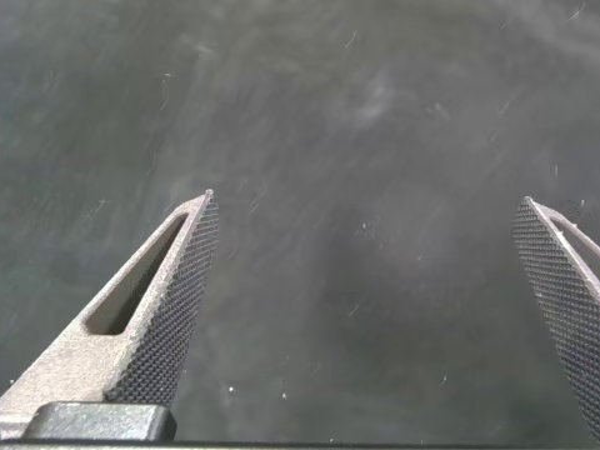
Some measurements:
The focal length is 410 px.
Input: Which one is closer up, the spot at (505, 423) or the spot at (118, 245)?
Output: the spot at (505, 423)
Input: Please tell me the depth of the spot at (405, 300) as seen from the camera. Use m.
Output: roughly 0.188 meters
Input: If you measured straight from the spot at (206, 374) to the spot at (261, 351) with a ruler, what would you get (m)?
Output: roughly 0.024 meters
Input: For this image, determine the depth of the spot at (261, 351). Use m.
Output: roughly 0.179 meters
